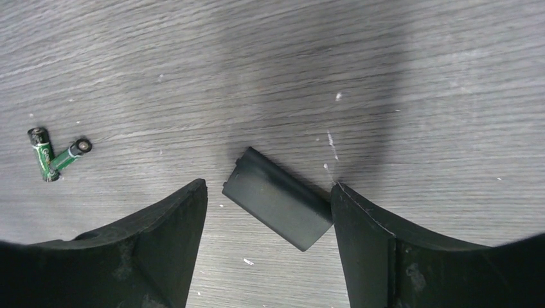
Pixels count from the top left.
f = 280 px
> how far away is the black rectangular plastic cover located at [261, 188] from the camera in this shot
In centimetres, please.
15.9 centimetres from the camera.
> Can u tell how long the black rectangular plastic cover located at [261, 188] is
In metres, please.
It's about 0.062 metres long.
